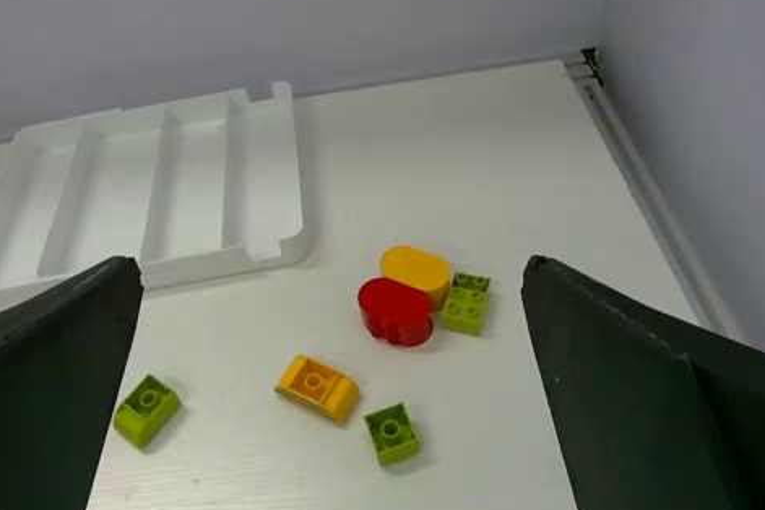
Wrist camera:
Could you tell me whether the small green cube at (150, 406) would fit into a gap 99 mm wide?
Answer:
yes
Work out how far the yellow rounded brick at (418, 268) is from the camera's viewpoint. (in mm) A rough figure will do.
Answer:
546 mm
